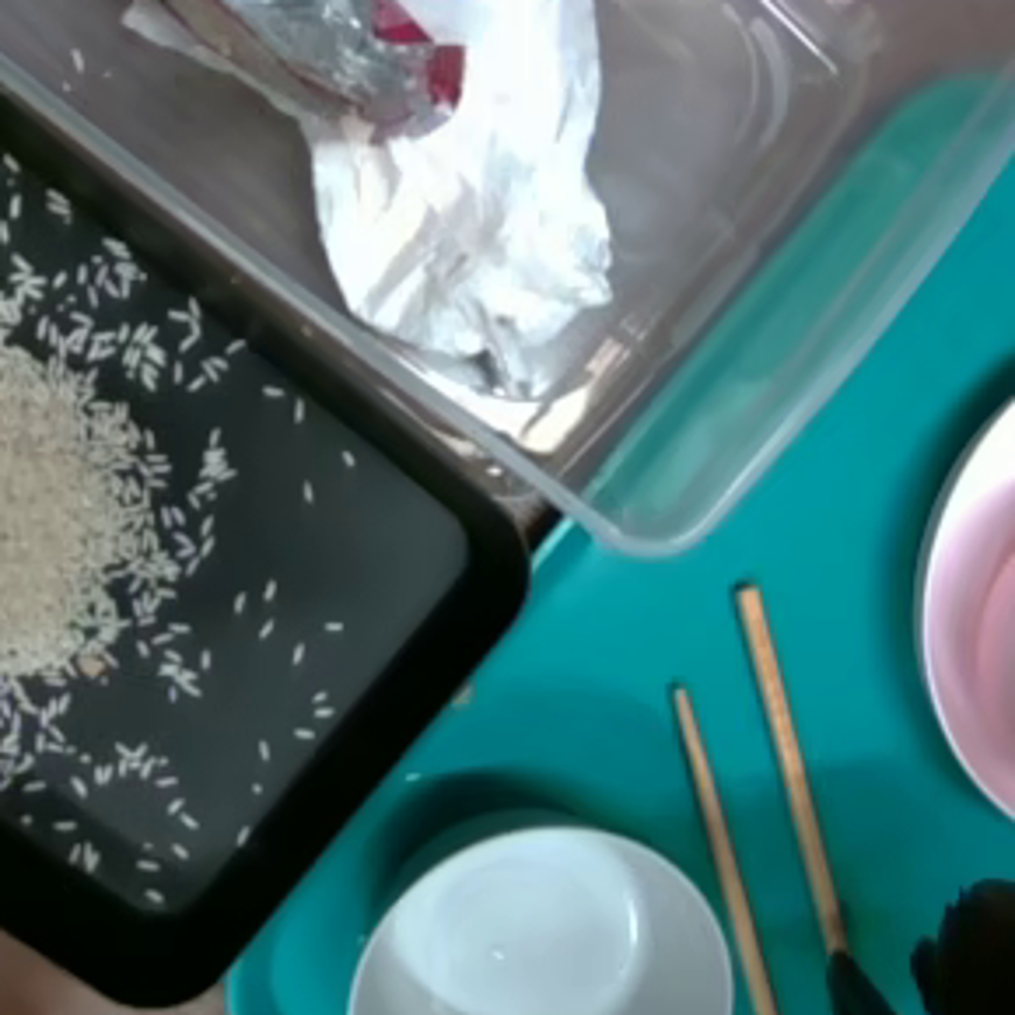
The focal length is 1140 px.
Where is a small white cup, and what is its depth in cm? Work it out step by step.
Pixel: (544, 981)
Endpoints: (355, 988), (729, 988)
Apparent size = 729 - 355 = 374 px
Physical size ≈ 11.8 cm
Distance = focal length × physical size / apparent size = 1140 × 11.8 / 374 = 36.0 cm
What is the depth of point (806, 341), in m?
0.29
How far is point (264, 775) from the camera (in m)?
0.37
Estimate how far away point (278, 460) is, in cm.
35.6
